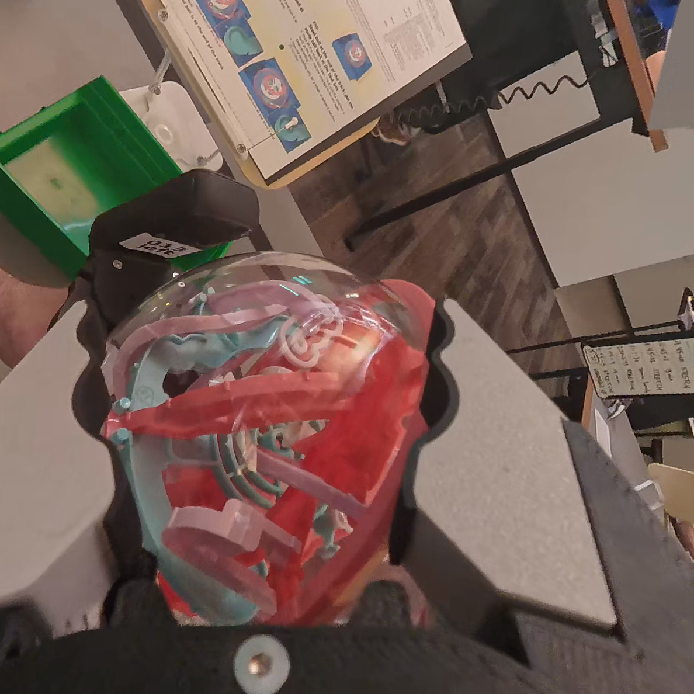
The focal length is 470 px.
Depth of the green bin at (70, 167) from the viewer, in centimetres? Maybe 61.2 cm.
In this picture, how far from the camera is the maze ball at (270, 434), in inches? The camera is 5.7 in from the maze ball at (270, 434).
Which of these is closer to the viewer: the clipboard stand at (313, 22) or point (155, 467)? Point (155, 467) is closest.
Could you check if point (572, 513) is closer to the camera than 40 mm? No.
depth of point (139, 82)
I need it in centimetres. Maybe 73.9 cm.
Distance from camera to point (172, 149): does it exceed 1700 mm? No.
